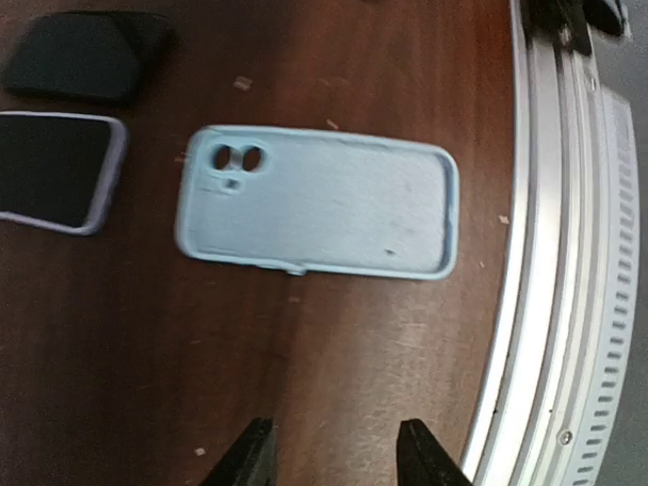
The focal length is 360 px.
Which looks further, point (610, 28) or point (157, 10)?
point (610, 28)

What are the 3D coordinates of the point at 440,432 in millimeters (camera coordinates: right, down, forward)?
(67, 109, 180)

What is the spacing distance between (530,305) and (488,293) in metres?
0.03

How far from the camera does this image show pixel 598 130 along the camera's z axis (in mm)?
211

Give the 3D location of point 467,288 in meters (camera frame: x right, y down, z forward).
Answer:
(0.081, 0.026, 0.192)

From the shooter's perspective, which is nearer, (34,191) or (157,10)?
(34,191)

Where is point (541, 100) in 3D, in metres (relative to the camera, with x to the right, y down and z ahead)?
(0.156, -0.104, 0.212)

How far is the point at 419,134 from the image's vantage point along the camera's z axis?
20.3 centimetres

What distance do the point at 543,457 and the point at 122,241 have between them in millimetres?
297

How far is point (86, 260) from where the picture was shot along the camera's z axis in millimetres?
183

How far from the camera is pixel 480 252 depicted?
0.641ft

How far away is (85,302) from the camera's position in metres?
0.18

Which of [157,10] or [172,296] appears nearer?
[172,296]

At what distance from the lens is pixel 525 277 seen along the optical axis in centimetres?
19.5

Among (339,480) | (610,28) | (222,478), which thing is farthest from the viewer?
(610,28)

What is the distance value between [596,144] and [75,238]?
364mm

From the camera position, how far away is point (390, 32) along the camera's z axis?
8.37 inches

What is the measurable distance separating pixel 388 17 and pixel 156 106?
0.545 ft

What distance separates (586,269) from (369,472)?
190 millimetres

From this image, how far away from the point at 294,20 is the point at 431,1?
10.5 cm

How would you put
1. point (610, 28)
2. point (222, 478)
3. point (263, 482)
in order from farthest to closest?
point (610, 28)
point (263, 482)
point (222, 478)

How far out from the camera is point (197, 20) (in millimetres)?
207

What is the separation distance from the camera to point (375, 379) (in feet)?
0.60
